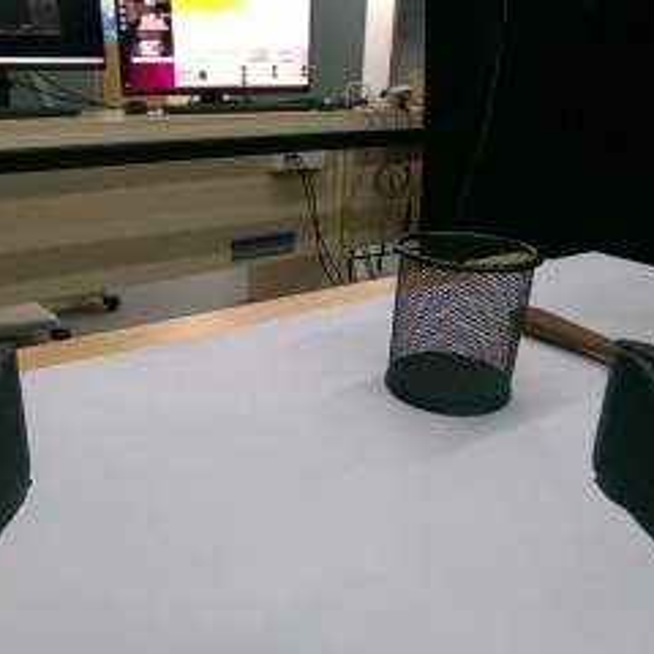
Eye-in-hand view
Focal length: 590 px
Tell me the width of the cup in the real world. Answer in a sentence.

The cup is roughly 3 inches across.

